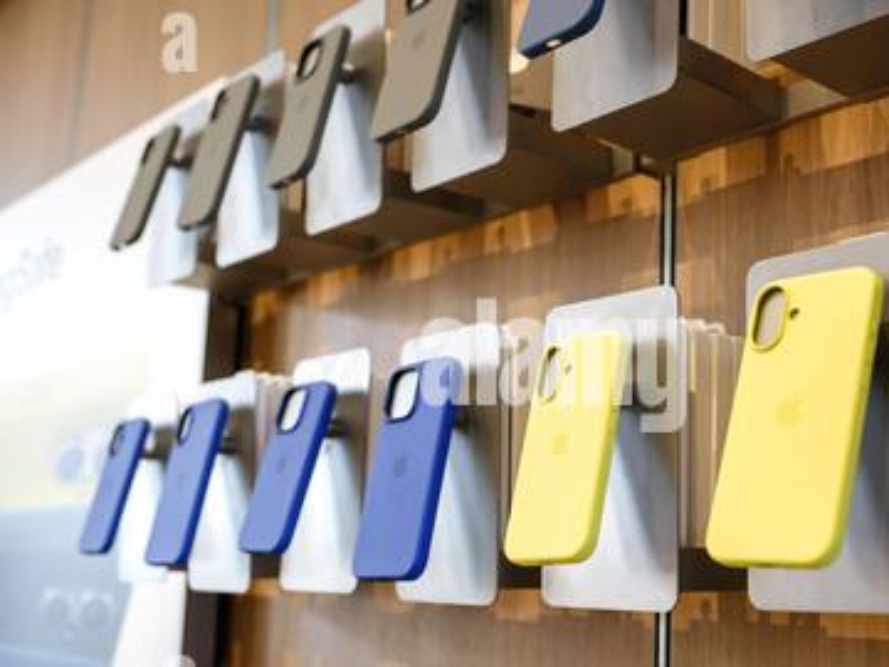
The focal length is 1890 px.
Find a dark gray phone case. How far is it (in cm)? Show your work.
Pixel: (307, 107)
Endpoints: (280, 186), (337, 28)
Apparent size = √((337 - 280)² + (186 - 28)²) = 168 px
Physical size ≈ 12.8 cm
Distance = focal length × physical size / apparent size = 1890 × 12.8 / 168 = 144.0 cm
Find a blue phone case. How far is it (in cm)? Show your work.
Pixel: (408, 478)
Endpoints: (381, 579), (438, 359)
Apparent size = √((438 - 381)² + (579 - 359)²) = 227 px
Physical size ≈ 14.8 cm
Distance = focal length × physical size / apparent size = 1890 × 14.8 / 227 = 123.2 cm
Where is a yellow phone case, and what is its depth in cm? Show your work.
Pixel: (798, 423)
Endpoints: (761, 564), (838, 270)
Apparent size = √((838 - 761)² + (564 - 270)²) = 304 px
Physical size ≈ 16.1 cm
Distance = focal length × physical size / apparent size = 1890 × 16.1 / 304 = 100.1 cm
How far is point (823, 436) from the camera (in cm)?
99.3
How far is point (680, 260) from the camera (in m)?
1.328
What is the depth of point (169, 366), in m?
1.835
